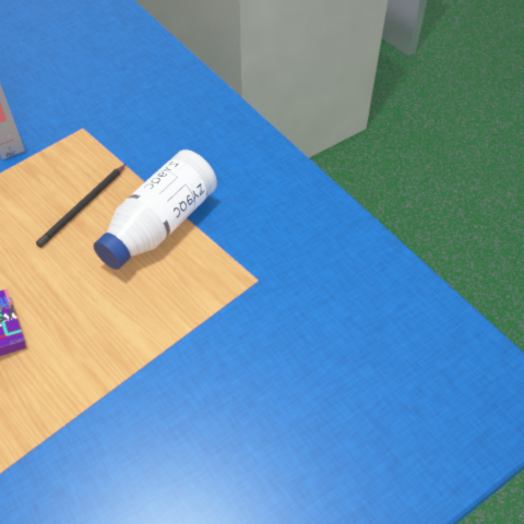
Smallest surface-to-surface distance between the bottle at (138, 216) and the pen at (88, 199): 50 millimetres
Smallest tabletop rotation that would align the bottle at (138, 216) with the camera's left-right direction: 56°
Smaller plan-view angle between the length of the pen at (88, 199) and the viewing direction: 32°
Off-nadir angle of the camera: 38°
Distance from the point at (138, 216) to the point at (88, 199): 90 millimetres
